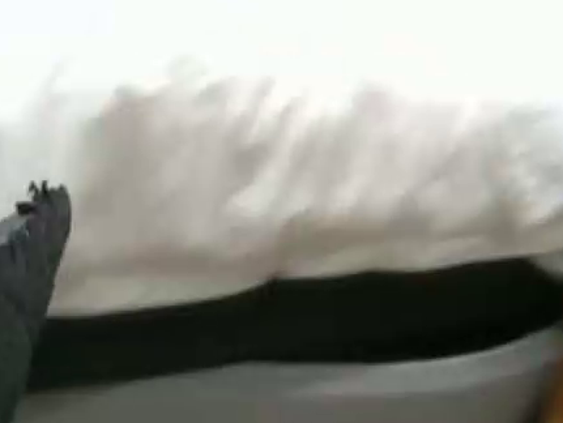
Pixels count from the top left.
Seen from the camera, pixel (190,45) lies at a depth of 0.692 m.
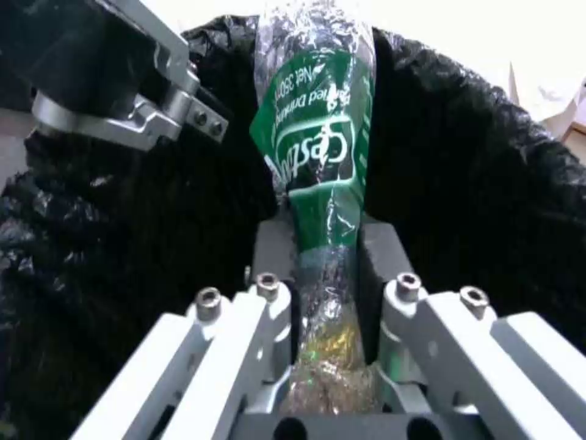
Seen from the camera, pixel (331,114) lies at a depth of 0.117 m.
